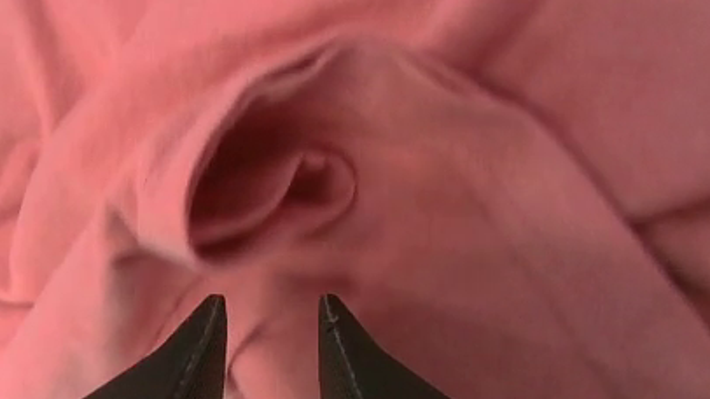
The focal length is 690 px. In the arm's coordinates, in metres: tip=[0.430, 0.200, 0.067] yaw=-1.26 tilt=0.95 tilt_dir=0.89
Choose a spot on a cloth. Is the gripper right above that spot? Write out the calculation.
Cloth: pixel (88, 165)
Going straight down, the gripper lands at: (337, 288)
Gap right in the picture ≈ -0.085 m
Gap up in the picture ≈ 0.028 m
Picture right, in the arm's axes = (cos(yaw), sin(yaw)) = (cos(-1.26), sin(-1.26)) = (0.306, -0.952)
Picture up, in the arm's axes = (-sin(yaw), cos(yaw)) = (0.952, 0.306)
Move = gap right × picture right + gap up × picture up = -0.085 × (0.306, -0.952) + 0.028 × (0.952, 0.306) = (0.001, 0.089) m
New position = tip + move = (0.430, 0.200) + (0.001, 0.089) = (0.431, 0.289) m
Distance to move = √(0.001² + 0.089²) = 0.089 m
Lined up (within 0.02 m)? 0.089 ≥ 0.02, so no
